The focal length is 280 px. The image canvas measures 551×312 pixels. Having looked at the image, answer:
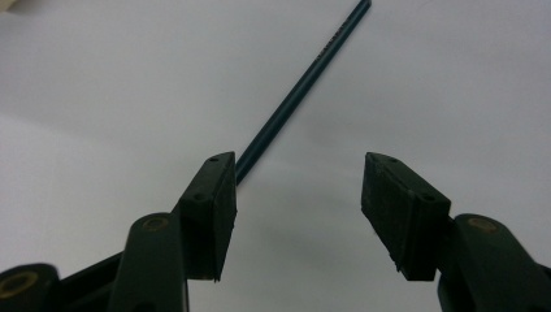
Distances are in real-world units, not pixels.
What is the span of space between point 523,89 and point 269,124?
12.1 cm

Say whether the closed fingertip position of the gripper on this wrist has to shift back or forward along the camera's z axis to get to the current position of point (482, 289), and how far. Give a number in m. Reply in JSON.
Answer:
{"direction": "back", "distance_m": 0.063}

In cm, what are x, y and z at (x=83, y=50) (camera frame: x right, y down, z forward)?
(-9.3, -5.2, 13.7)

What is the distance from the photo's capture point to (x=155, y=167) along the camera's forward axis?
145mm

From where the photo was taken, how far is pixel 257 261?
0.496 ft

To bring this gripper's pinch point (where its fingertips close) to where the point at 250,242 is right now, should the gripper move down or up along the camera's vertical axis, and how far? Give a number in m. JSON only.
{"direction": "down", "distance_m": 0.037}

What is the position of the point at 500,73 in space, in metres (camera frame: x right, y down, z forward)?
(0.106, -0.039, 0.131)

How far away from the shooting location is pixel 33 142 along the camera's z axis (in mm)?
145

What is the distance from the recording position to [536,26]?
127 mm

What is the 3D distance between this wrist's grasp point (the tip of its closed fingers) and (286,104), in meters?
0.041

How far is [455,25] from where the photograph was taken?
12.8 centimetres

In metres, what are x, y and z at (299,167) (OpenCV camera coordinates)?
(0.013, 0.005, 0.142)

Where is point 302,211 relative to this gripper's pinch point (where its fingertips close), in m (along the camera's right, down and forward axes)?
(0.005, 0.020, 0.033)

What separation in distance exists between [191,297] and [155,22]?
0.144 m

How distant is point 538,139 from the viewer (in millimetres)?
135

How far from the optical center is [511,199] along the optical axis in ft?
0.460

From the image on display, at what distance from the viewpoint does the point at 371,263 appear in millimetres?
149

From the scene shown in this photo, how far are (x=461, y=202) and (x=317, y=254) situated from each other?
0.255ft

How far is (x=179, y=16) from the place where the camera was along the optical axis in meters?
0.132

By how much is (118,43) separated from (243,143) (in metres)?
0.077

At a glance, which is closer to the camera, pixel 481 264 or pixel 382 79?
pixel 481 264

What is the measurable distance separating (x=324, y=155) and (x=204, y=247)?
3.48 inches

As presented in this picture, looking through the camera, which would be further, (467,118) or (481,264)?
(467,118)

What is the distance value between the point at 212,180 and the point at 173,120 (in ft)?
0.254
